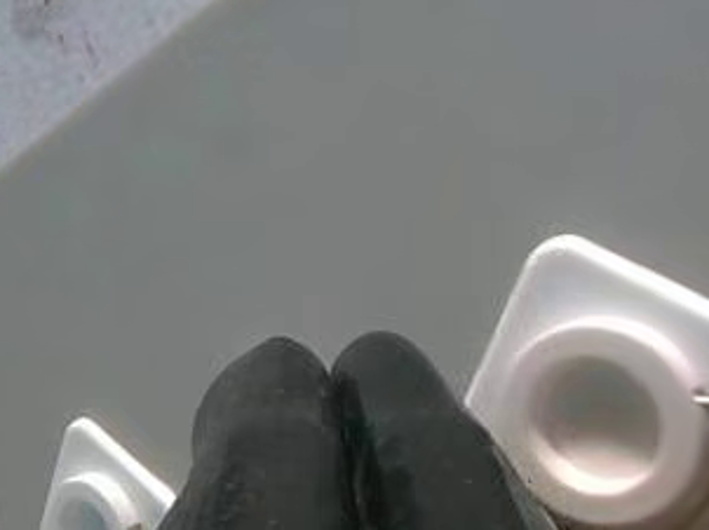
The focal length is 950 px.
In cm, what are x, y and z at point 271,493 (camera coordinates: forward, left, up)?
(6.7, 0.6, -1.6)

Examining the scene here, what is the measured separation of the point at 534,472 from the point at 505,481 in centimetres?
7.1

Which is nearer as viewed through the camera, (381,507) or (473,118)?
(381,507)

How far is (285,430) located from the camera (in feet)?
0.241

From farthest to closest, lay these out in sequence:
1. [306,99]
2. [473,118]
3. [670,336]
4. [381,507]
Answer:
[306,99] > [473,118] > [670,336] > [381,507]

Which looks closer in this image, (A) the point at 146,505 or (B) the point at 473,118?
(B) the point at 473,118

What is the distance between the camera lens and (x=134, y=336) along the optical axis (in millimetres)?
208

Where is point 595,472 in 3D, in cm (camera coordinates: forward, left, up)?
(13.4, -3.3, -2.9)

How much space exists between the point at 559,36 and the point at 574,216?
0.085 ft

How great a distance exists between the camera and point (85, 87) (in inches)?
8.53

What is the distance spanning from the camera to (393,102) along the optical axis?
161mm

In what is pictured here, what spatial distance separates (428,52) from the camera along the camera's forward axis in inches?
6.16

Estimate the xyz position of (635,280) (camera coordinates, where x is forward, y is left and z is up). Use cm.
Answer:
(13.0, -3.7, -0.2)

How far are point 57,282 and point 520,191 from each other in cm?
12.8

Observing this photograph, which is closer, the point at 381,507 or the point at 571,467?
the point at 381,507

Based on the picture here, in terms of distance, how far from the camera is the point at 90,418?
22.0cm

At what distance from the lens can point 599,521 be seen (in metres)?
0.132

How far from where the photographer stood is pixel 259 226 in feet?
0.597

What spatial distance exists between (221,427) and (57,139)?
16.4cm

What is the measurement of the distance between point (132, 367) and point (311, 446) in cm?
14.5

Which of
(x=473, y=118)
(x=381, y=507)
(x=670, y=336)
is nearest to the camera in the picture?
(x=381, y=507)

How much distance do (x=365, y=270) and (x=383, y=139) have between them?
2.2cm

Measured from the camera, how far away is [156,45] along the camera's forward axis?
0.200 metres
